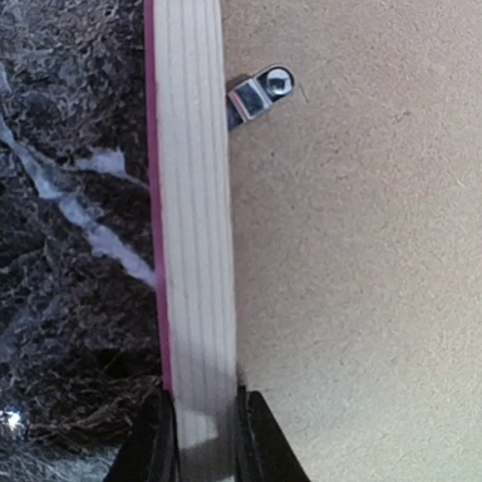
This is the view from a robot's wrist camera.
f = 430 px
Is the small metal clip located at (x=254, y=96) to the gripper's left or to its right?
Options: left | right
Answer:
right
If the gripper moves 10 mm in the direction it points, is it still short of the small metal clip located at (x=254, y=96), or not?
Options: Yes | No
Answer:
Yes
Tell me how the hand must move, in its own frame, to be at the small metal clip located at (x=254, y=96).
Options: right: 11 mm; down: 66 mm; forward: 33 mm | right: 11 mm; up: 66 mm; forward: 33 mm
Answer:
right: 11 mm; up: 66 mm; forward: 33 mm
